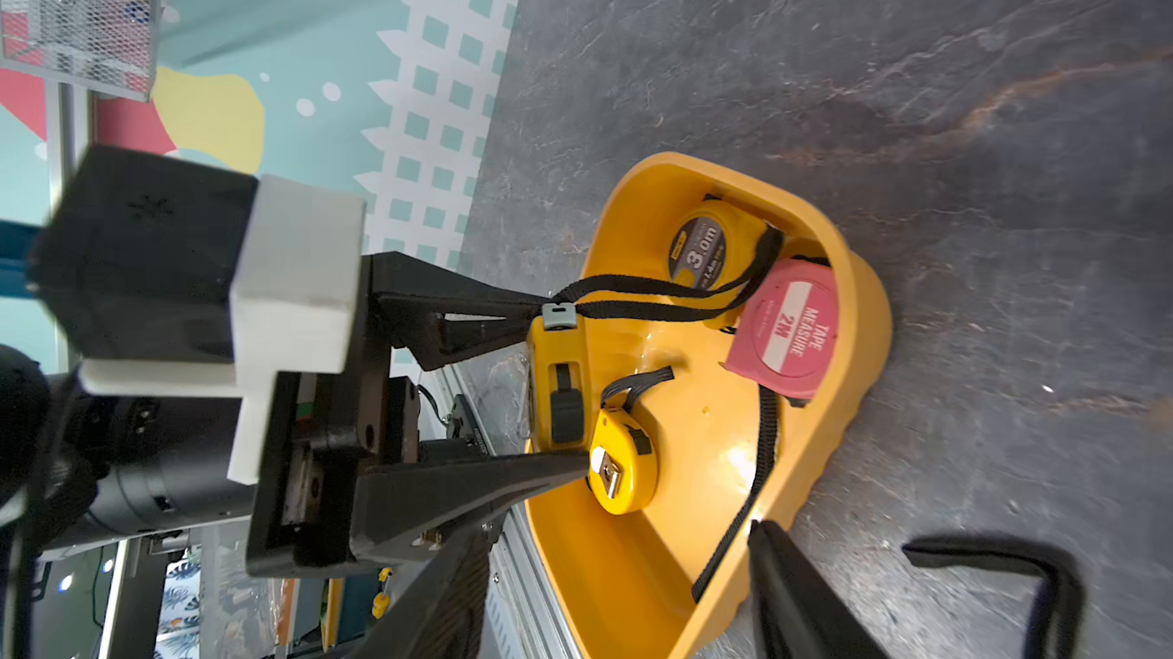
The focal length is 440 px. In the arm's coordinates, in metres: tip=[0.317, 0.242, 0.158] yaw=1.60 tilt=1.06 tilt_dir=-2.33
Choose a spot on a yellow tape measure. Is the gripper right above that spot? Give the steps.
Yellow tape measure: pixel (565, 354)
Going straight down, the gripper lands at: (892, 489)
Offset right in the image ≈ -0.063 m
Offset up in the image ≈ 0.049 m
Image right, in the arm's axes = (cos(yaw), sin(yaw)) = (cos(1.60), sin(1.60)) = (-0.029, 1.000)
Image up, in the arm's axes = (-sin(yaw), cos(yaw)) = (-1.000, -0.029)
Move = offset right × image right + offset up × image up = -0.063 × (-0.029, 1.000) + 0.049 × (-1.000, -0.029) = (-0.047, -0.064) m
Target = tip + move = (0.317, 0.242) + (-0.047, -0.064) = (0.270, 0.178) m
Distance to move = √((-0.047)² + (-0.064)²) = 0.079 m
Lined up (within 0.02 m)? 0.079 ≥ 0.02, so no
